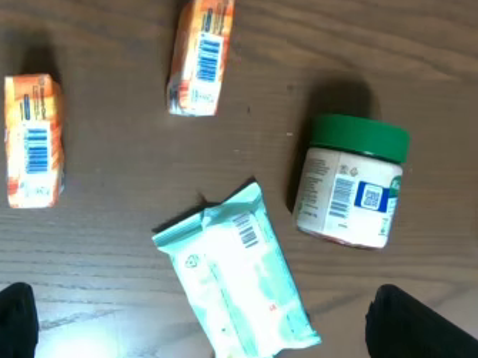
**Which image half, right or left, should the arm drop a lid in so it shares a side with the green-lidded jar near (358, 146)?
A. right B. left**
A

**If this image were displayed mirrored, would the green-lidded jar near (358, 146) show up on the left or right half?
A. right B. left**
B

